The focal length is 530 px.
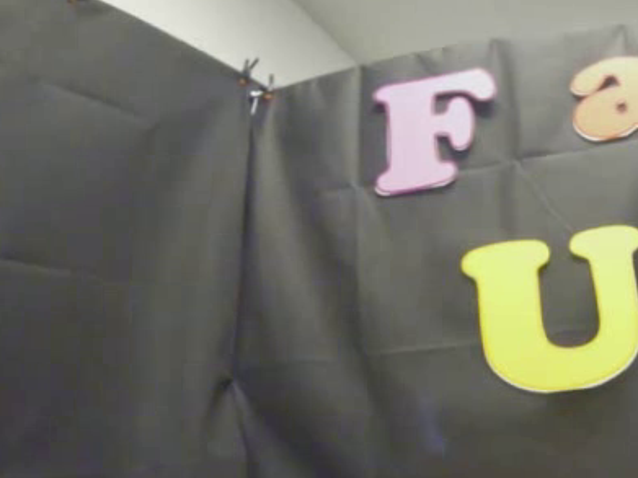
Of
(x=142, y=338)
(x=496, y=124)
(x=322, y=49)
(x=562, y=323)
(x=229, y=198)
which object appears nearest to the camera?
(x=562, y=323)

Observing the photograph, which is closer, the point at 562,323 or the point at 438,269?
the point at 562,323

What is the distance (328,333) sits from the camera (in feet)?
3.791

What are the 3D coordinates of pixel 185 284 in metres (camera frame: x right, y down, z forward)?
(-0.317, 0.110, 1.190)

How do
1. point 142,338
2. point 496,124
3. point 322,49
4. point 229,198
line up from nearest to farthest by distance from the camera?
point 142,338 → point 496,124 → point 229,198 → point 322,49

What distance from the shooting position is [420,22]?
3198mm

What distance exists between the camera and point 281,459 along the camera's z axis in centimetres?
109.6

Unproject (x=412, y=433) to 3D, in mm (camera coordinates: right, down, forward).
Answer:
(171, 442, 970)

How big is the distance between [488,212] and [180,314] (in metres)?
0.728

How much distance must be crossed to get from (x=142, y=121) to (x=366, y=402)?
919 millimetres

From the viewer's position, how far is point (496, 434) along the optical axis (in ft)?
2.892

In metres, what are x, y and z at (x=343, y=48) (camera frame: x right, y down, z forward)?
(0.087, -1.593, 3.646)

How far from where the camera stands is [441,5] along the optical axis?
9.811 feet

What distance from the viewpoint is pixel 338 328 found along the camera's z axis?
3.796 ft

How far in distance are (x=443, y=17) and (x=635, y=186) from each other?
265.2cm

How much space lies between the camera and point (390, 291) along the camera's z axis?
1.118 m

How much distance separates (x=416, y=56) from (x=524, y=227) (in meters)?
0.704

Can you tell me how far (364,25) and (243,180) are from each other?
2.417 metres

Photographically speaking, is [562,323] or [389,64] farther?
[389,64]

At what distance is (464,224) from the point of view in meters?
1.097

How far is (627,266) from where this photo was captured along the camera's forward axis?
0.868 m

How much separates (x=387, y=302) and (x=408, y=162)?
0.395m

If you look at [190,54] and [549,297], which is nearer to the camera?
[549,297]
